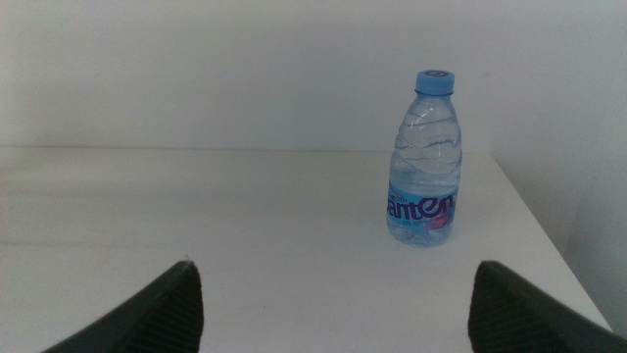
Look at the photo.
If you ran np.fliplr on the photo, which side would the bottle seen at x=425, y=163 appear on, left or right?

left

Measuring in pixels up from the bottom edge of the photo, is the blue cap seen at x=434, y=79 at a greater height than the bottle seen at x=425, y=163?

yes

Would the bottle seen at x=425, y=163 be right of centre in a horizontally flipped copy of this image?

no

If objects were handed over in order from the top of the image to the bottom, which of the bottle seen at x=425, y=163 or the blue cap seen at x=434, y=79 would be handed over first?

the blue cap

